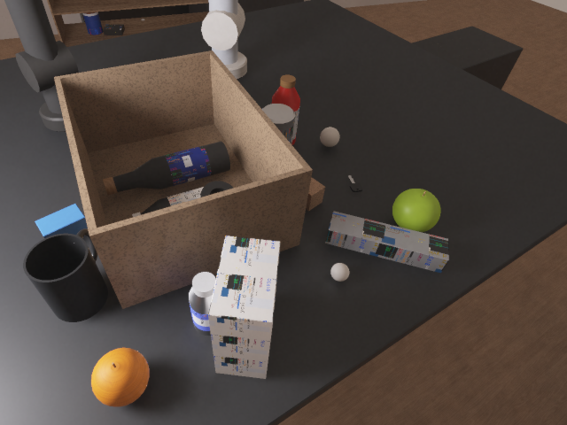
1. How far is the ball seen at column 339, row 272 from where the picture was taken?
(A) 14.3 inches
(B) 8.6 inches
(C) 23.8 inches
(C)
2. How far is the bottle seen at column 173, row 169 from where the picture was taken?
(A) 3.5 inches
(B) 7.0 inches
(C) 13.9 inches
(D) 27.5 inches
(D)
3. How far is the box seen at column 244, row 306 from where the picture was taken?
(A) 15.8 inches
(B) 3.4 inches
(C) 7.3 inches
(A)
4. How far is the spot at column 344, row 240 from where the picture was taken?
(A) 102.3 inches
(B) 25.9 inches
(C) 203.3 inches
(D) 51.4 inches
(B)
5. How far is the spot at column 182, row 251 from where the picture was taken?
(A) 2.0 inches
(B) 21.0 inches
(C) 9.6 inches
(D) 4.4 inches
(B)
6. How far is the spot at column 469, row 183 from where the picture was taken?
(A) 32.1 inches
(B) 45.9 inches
(A)
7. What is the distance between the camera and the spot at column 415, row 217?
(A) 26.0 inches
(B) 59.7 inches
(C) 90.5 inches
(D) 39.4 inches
(A)
